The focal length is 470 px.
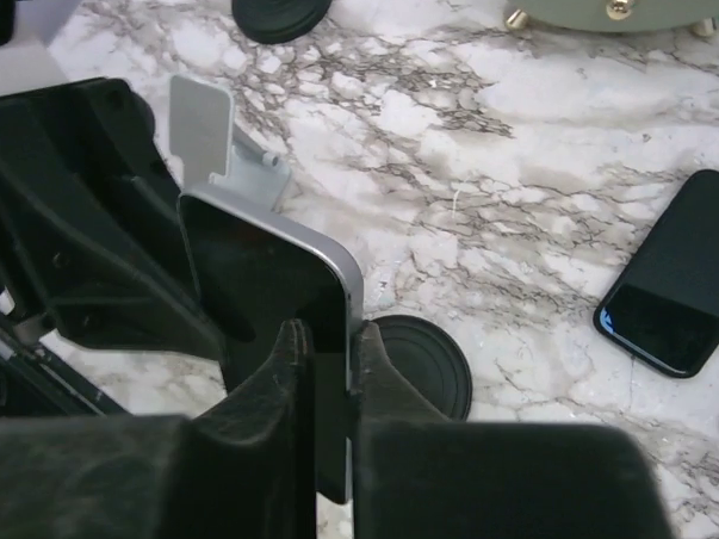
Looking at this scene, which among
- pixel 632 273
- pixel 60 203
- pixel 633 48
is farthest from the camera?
pixel 633 48

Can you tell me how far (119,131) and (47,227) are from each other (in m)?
0.05

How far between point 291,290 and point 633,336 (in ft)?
0.96

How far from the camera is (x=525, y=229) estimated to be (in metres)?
0.38

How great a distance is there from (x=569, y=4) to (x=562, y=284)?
0.735 ft

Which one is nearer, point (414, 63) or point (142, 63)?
point (414, 63)

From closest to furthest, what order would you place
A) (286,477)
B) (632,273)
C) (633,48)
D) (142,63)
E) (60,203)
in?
1. (286,477)
2. (60,203)
3. (632,273)
4. (633,48)
5. (142,63)

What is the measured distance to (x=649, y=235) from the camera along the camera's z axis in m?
0.35

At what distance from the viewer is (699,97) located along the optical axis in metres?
0.38

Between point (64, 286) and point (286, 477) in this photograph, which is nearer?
point (286, 477)

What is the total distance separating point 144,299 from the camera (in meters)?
0.18

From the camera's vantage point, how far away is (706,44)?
1.273 ft

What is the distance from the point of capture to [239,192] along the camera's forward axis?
0.43 meters

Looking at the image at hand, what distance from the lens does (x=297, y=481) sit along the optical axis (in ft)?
0.26

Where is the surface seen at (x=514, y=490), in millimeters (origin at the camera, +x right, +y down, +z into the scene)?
(10, 14, 30)

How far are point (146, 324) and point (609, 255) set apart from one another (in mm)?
331

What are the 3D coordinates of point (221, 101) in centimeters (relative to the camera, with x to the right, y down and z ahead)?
(-10.0, -12.1, 33.5)

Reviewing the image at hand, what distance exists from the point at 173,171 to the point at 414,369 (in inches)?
12.36

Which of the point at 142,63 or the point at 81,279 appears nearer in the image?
the point at 81,279

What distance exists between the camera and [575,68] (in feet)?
1.34

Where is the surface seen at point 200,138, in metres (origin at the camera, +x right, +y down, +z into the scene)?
(-0.122, -0.100, 0.358)

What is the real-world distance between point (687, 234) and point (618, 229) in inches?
1.79

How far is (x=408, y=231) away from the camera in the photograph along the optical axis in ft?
1.32
